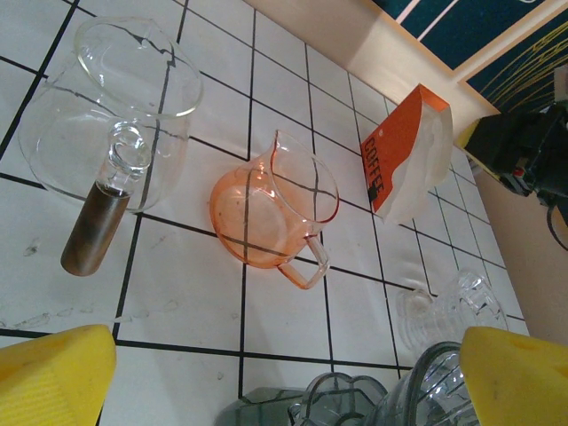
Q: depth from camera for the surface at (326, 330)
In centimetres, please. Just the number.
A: 35
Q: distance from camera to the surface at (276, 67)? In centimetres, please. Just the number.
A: 50
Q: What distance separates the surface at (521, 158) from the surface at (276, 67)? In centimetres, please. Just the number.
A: 33
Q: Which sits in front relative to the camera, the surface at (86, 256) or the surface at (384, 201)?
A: surface at (86, 256)
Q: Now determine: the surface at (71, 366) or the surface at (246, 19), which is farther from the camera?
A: surface at (246, 19)
